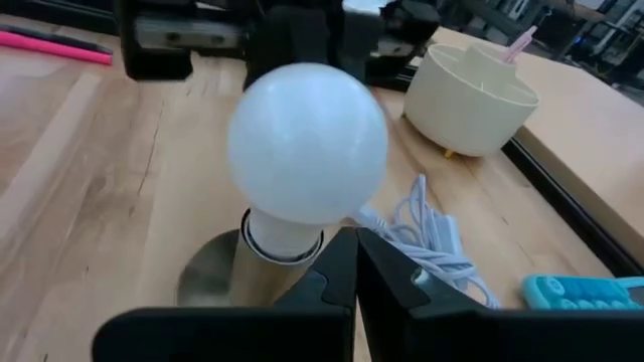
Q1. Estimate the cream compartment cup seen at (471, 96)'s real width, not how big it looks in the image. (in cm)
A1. It's about 14.2 cm across.

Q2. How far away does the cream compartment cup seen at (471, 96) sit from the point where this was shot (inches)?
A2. The depth is 14.2 in.

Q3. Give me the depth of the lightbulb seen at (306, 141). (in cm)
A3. The camera is 10.3 cm from the lightbulb seen at (306, 141).

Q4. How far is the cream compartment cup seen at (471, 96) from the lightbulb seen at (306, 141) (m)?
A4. They're about 0.320 m apart.

